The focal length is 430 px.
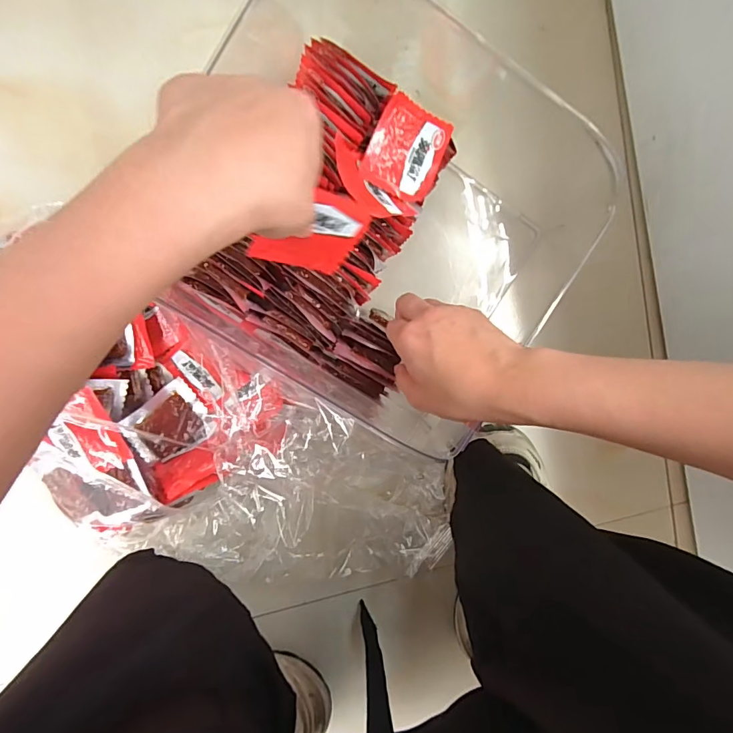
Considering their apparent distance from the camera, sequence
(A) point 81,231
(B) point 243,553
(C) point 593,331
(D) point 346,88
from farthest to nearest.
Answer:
(C) point 593,331, (B) point 243,553, (D) point 346,88, (A) point 81,231

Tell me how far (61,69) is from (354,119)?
0.867ft

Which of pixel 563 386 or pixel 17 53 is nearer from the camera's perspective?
pixel 563 386

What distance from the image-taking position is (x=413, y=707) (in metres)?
0.47

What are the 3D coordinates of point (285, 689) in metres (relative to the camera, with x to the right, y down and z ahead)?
(-0.072, 0.288, 0.386)

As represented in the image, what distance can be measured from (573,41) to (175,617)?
2.027 ft

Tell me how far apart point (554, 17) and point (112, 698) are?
2.078 ft

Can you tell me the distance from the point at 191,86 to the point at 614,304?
457 mm

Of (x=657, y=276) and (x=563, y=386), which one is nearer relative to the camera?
(x=563, y=386)

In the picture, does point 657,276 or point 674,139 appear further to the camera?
point 657,276

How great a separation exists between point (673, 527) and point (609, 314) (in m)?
0.25

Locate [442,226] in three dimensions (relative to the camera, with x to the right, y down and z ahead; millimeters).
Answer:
(75, -138, 429)

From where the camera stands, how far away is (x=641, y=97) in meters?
0.41

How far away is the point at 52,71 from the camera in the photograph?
1.242 ft

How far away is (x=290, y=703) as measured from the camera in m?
0.38

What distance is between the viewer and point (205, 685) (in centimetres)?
30.9

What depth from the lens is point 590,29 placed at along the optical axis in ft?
1.36

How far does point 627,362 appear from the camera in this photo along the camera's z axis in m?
0.23

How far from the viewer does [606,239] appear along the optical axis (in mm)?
463

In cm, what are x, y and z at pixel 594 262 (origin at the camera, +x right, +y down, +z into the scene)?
(24.9, -11.4, 47.4)

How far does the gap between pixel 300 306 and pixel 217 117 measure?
0.672 feet

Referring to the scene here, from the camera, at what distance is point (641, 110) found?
0.41 m

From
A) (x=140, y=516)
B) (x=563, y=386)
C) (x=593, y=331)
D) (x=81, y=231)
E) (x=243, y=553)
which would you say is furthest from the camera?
(x=593, y=331)
